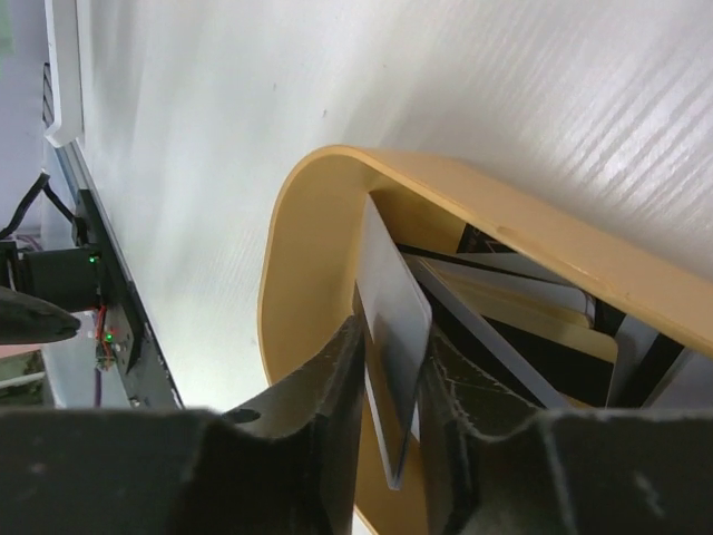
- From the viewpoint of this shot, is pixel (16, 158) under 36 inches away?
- Yes
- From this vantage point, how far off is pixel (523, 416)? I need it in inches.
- 2.8 inches, roughly.
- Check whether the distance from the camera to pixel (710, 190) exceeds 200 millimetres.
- No
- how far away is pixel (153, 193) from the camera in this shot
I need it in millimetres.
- The depth is 381 millimetres.
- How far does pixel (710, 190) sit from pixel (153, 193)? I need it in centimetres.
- That's roughly 36.7 centimetres.
